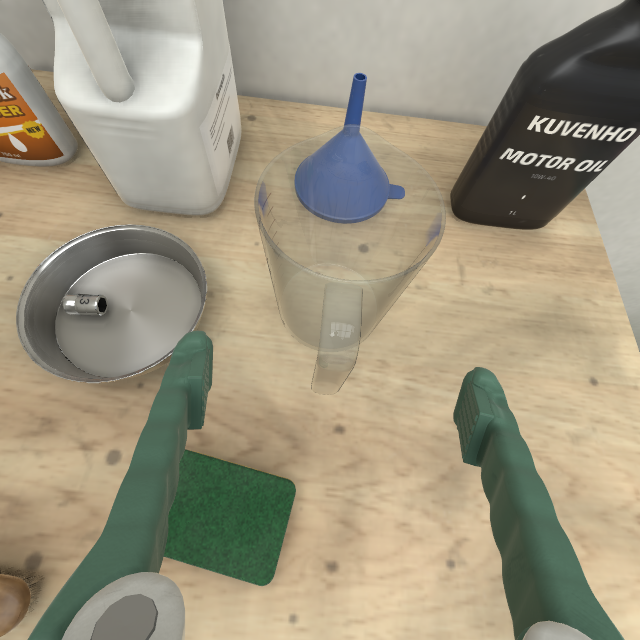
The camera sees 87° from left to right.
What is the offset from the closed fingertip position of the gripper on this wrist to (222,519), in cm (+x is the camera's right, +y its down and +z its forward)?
(-7.5, 10.8, 5.8)

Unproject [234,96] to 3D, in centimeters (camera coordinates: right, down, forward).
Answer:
(-9.5, -24.9, 37.5)

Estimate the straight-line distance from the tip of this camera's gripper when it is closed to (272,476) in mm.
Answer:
118

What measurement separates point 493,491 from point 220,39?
0.403 metres

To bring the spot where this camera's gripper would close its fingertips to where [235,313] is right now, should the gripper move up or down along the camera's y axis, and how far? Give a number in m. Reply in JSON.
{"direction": "up", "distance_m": 0.036}

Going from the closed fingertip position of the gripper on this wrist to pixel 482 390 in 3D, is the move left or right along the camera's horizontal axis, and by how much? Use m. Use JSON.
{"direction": "right", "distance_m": 0.065}

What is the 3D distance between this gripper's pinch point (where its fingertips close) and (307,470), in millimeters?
141

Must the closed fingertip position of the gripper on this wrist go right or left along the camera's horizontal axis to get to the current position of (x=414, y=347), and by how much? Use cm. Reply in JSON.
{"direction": "right", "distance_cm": 8.4}

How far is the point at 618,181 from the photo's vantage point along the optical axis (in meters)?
0.549

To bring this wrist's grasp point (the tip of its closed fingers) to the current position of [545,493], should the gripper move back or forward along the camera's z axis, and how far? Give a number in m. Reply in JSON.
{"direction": "back", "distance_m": 0.075}

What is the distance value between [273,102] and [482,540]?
1.803ft

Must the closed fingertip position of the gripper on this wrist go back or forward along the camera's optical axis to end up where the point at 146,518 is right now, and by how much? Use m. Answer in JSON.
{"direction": "back", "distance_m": 0.098}

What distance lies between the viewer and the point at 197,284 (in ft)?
1.074

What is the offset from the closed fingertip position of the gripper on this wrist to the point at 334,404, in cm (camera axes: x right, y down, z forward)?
(0.5, 4.6, 12.7)

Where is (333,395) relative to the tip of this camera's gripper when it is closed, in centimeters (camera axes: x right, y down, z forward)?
(0.4, 3.9, 13.1)

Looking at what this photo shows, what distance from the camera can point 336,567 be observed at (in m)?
0.252

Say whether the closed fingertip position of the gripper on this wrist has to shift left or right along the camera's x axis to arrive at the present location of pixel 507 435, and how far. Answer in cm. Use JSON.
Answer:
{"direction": "right", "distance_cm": 6.1}

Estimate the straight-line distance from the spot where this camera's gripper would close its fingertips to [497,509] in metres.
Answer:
0.088

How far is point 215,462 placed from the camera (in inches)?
9.69

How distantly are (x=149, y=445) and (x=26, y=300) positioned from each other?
272 millimetres
